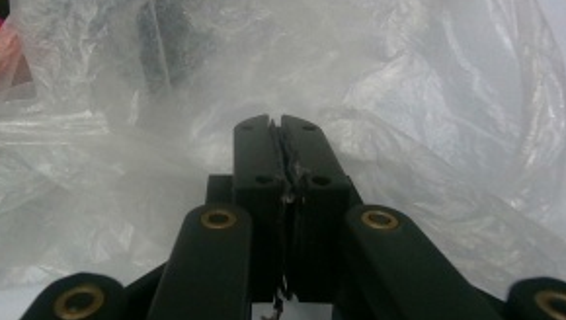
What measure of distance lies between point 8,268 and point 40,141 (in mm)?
39

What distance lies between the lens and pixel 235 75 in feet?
0.49

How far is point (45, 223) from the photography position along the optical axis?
4.71 inches

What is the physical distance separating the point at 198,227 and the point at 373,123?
8.7 cm

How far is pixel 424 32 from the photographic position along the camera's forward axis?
15.7cm

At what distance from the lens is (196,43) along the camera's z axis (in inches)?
6.08

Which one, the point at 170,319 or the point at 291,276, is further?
the point at 291,276

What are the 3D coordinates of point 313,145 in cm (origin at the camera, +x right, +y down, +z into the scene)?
(0.6, -0.3, 9.2)

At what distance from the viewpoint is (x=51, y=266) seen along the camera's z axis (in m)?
0.12

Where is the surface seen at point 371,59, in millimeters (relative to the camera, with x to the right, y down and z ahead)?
(31, -36, 155)

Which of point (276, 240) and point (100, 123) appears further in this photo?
point (100, 123)

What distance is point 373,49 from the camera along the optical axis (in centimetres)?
15.6

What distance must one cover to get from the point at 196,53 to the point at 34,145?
0.06 metres

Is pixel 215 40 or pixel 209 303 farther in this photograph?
pixel 215 40

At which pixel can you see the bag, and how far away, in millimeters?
(363,47), 157 millimeters

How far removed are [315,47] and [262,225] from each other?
0.10 m

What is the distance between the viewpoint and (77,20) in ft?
0.45

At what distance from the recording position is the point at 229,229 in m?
0.07
